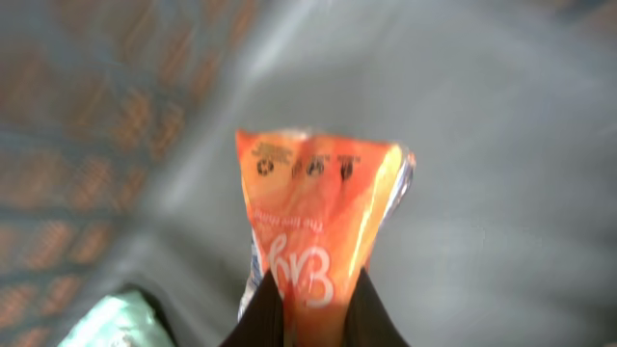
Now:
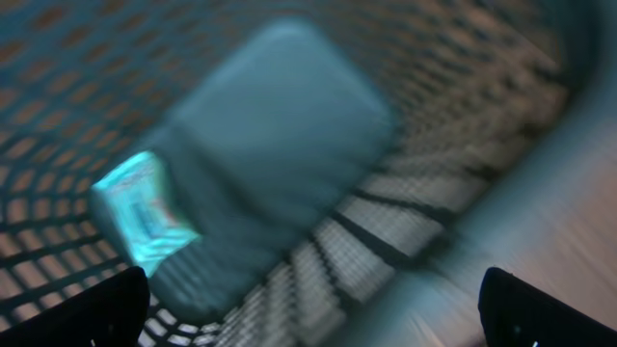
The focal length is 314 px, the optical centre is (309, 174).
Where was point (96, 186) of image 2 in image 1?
out of view
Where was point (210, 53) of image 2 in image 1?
[186, 56]
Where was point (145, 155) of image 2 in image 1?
[115, 301]
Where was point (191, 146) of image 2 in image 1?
[202, 257]
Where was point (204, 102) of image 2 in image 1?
[209, 162]
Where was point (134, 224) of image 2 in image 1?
out of view
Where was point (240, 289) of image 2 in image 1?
out of view
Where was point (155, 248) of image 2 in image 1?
out of view
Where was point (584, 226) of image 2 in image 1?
out of view
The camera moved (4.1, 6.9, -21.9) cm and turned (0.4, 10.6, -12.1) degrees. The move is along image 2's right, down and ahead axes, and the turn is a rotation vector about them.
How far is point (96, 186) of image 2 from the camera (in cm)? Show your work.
Match in image 1: out of view, so can't triangulate
Depth by eye ≈ 36.9 cm
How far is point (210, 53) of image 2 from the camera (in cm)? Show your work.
Match in image 1: (186, 56)
Lens distortion: small
Corrected for the turn = (186, 56) rotated by (-0.4, -10.6, 12.1) degrees = (145, 17)
Parallax in x = 145 - 210 = -65 px
Pixels from centre = 145 - 309 = -164 px
Depth = (focal length * move right - pixels from centre * move ahead) / parallax = (314 * 4.1 - (-164) * (-21.9)) / (-65) = (1287.4 - 3591.6) / (-65) = -2304.2 / (-65) = 35.4 cm
